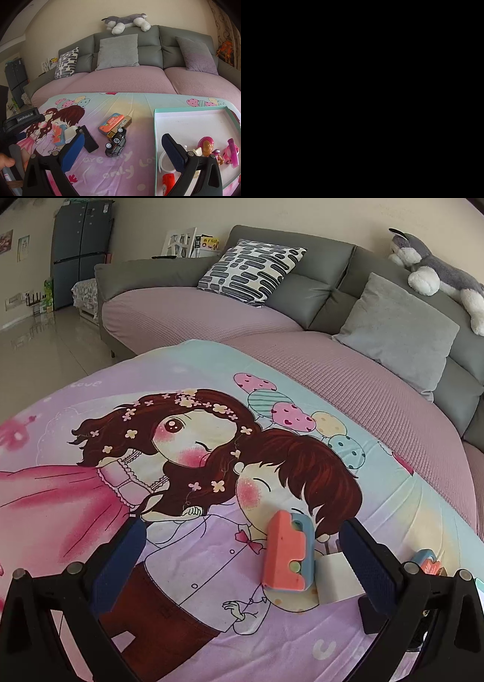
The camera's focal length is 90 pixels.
| closer: the grey sofa near column 150, row 46 or the tan box near column 125, row 123 | The tan box. |
| closer: the black charger near column 90, row 139 or point column 153, row 173 | Point column 153, row 173. |
| closer: the orange-and-blue case near column 110, row 123 or the black toy car near column 116, row 141 | The black toy car. |
| closer: point column 94, row 99 or the teal-rimmed tray near column 191, row 108 | The teal-rimmed tray near column 191, row 108. |
| closer: point column 102, row 36 or point column 56, row 152 | Point column 56, row 152. |
| closer: point column 74, row 33 or point column 123, row 151 | Point column 123, row 151. |
| point column 79, row 65 distance to camera | 98.5 centimetres. |
